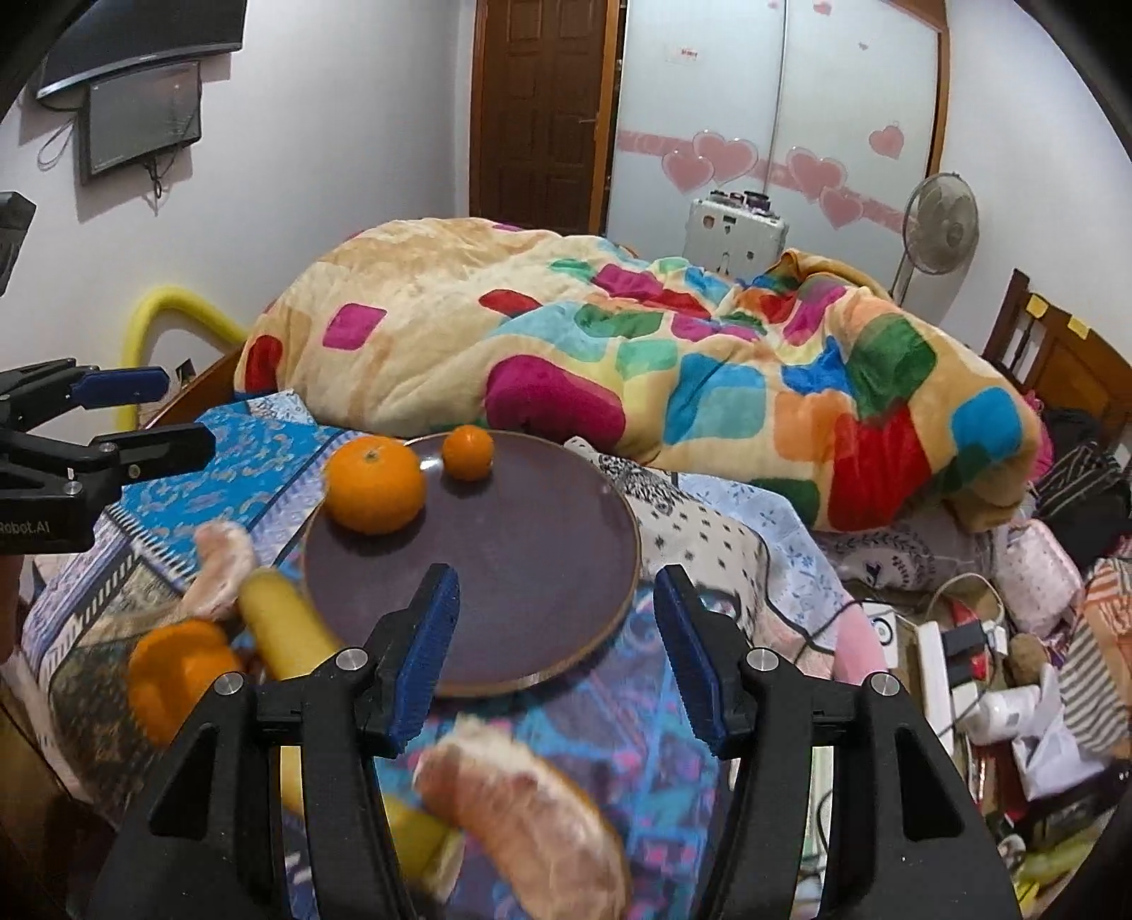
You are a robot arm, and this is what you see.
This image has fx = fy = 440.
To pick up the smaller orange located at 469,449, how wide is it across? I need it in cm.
3.5 cm
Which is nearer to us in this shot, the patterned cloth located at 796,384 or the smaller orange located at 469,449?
the smaller orange
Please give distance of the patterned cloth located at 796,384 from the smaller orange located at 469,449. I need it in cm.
44.3 cm
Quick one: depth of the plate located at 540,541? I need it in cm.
26.1 cm
